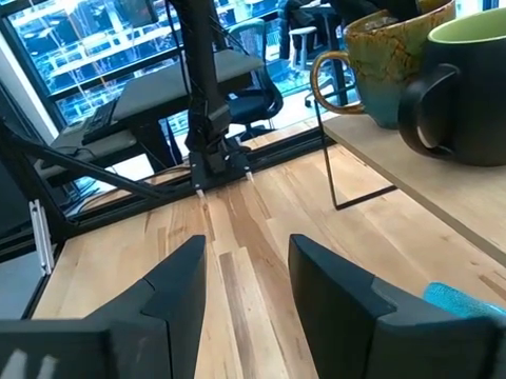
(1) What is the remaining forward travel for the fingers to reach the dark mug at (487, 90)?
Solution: Roughly 15.2 cm
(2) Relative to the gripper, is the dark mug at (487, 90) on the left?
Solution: No
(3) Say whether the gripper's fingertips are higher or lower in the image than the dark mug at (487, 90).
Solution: Lower
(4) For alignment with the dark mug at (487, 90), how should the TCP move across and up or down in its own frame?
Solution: 17.8 cm right, 3.8 cm up
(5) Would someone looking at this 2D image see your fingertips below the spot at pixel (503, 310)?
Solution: No
